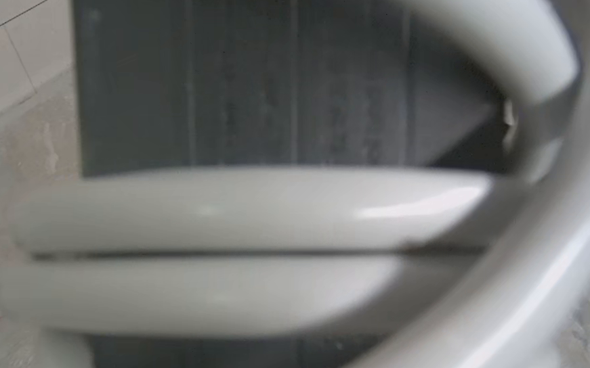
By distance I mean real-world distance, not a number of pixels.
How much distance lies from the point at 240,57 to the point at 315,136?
1.2 centimetres

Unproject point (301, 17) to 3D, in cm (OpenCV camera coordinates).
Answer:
(0.1, -1.6, 5.3)

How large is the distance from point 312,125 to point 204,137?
12 millimetres

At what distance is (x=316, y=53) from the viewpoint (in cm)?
5.3

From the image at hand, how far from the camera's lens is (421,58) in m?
0.053

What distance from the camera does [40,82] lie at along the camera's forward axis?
0.596 meters

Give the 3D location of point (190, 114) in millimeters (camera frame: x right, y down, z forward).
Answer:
(-12, -7, 53)

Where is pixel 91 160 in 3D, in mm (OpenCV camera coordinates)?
(-24, -2, 54)

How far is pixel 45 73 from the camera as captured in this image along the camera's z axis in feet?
1.969

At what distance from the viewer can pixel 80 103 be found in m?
0.054

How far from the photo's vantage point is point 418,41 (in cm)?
5.3

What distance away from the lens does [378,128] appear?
0.053 m

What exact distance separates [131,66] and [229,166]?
1.5cm

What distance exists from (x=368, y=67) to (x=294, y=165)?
1.3 cm

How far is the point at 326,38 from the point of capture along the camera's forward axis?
53mm

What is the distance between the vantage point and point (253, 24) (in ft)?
0.174
